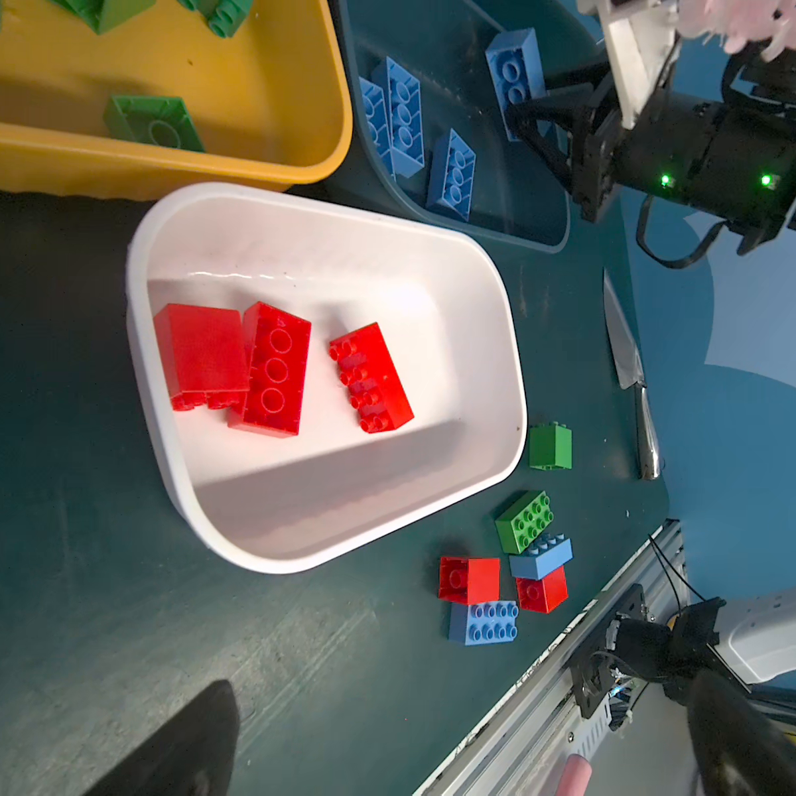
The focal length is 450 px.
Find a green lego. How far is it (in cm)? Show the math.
Pixel: (527, 515)
Edges: (501, 543), (547, 497)
Size in pixels = sqrt((547 - 501)**2 + (543 - 497)**2) = 65 px
Physical size ~ 6.5 cm
Distance = focal length * physical size / size in pixels = 450 * 6.5 / 65 = 45.0 cm
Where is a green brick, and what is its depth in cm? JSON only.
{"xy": [146, 120], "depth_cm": 20.8}
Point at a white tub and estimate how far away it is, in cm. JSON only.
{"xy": [288, 501], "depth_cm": 26.3}
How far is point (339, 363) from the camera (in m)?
0.295
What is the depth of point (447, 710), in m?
0.352
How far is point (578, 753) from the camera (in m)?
0.485
